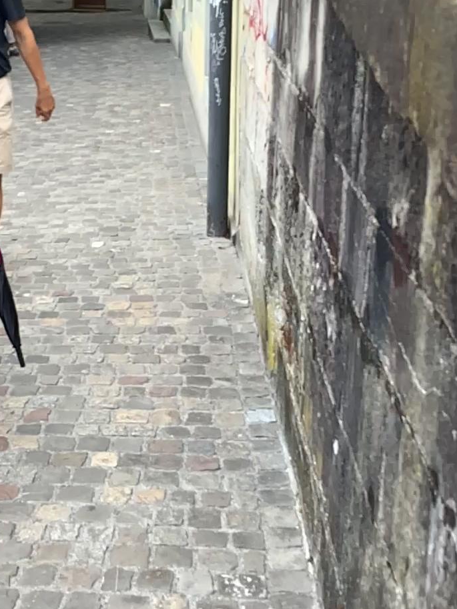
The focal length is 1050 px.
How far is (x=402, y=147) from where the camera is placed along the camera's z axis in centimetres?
166

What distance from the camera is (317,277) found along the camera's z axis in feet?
8.60

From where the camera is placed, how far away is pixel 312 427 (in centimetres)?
272

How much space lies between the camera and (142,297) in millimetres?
4466

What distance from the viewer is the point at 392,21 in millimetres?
1326

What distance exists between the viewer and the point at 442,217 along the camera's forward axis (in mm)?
1317

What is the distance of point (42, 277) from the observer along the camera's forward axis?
467 cm

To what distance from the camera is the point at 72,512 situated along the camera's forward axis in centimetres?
277

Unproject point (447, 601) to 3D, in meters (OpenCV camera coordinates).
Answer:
(0.27, 0.37, 1.33)

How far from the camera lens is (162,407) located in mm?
3416
